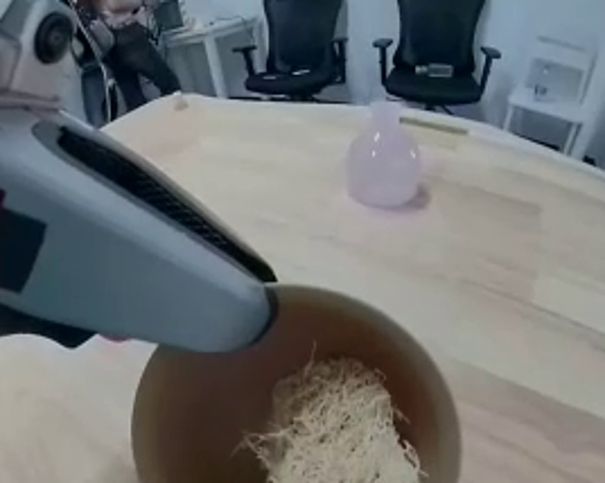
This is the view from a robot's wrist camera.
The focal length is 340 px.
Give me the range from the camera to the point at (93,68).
Around 209.9 centimeters.
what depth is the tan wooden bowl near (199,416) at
Around 11.2 centimeters.
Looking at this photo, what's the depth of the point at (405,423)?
Around 9.8 centimeters.
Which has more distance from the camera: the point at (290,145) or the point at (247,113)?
The point at (247,113).
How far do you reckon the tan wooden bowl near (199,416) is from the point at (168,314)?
Around 5.1 centimeters.
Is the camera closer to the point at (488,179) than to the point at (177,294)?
No.
